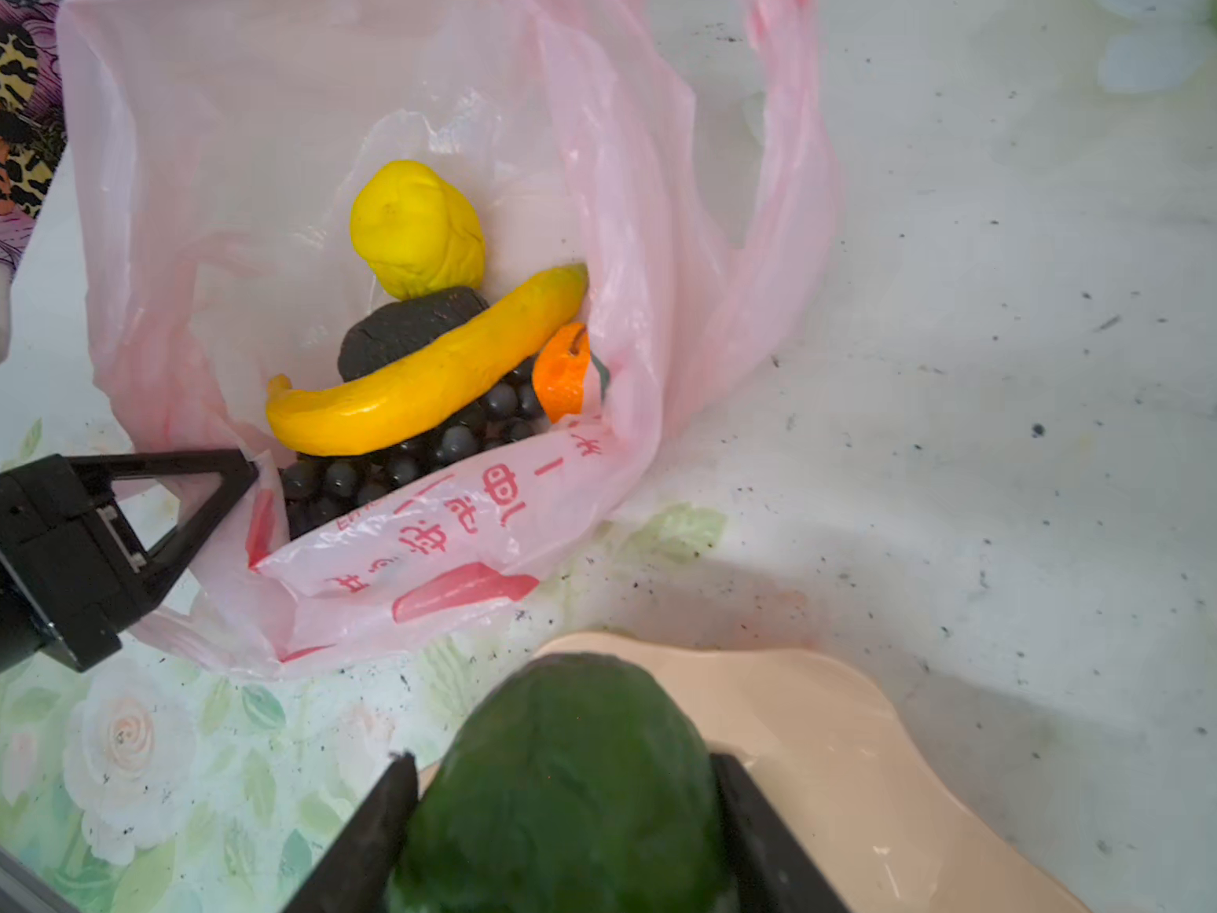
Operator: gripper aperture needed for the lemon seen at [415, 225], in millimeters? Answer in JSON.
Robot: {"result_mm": 68}
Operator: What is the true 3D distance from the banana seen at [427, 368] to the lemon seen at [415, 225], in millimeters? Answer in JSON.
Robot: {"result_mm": 75}
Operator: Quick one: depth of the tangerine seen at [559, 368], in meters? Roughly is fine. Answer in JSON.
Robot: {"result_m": 0.25}
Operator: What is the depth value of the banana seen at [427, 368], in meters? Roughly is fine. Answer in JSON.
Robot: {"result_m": 0.25}
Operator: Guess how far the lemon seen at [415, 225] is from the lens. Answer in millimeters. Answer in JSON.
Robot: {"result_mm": 266}
